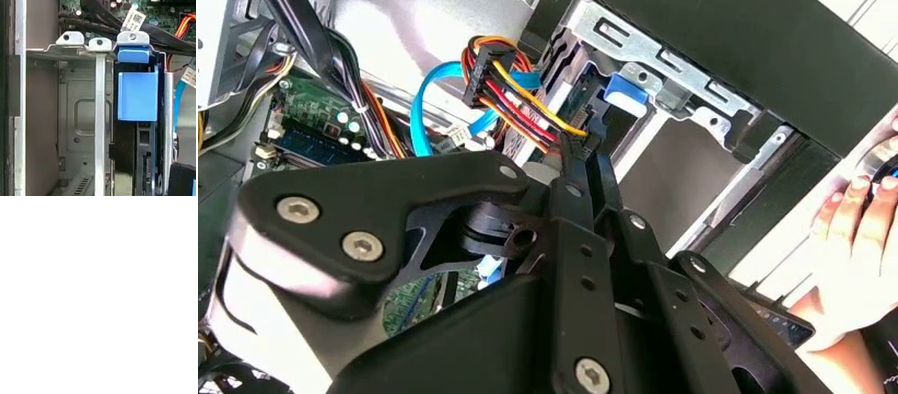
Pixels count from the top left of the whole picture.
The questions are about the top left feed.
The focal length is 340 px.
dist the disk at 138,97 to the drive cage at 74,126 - 17 cm.
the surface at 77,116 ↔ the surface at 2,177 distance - 17 cm.
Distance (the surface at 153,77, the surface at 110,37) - 10 cm.
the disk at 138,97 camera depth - 18 cm.
